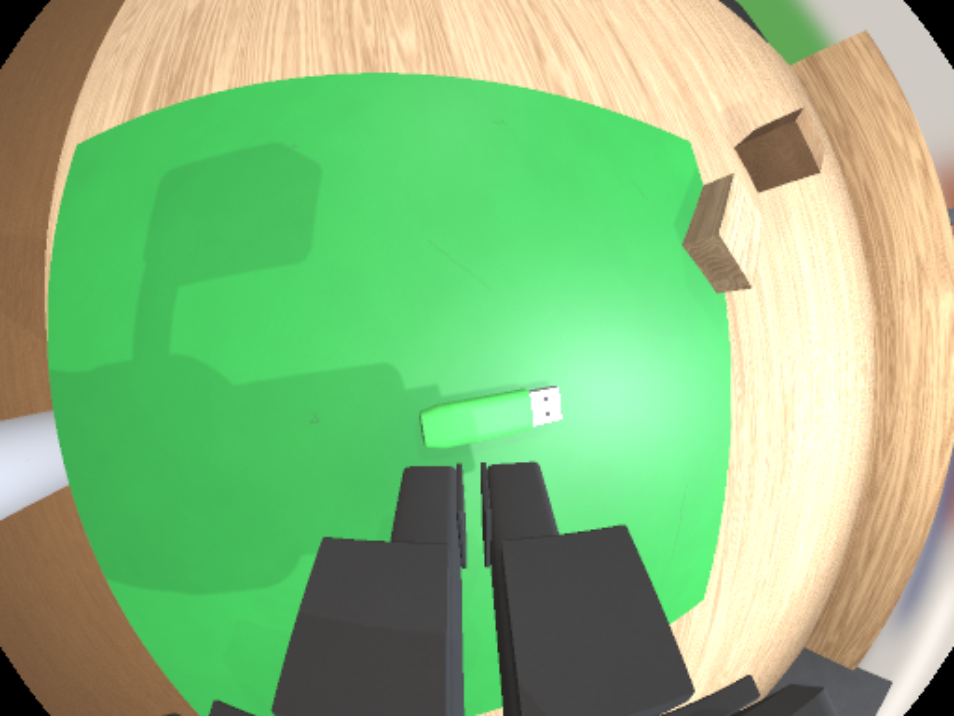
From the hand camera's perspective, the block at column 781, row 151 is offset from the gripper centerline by 14.6 cm up.
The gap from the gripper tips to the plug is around 2.8 cm.
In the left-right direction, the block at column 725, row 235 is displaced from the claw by 12.2 cm to the right.
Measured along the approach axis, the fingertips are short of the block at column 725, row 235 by 6.8 cm.
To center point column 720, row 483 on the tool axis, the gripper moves 14.9 cm to the right and 6.5 cm down.
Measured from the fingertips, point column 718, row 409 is 15.2 cm away.
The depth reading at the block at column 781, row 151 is 14.7 cm.
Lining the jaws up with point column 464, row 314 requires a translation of 0.1 cm to the left and 3.7 cm up.
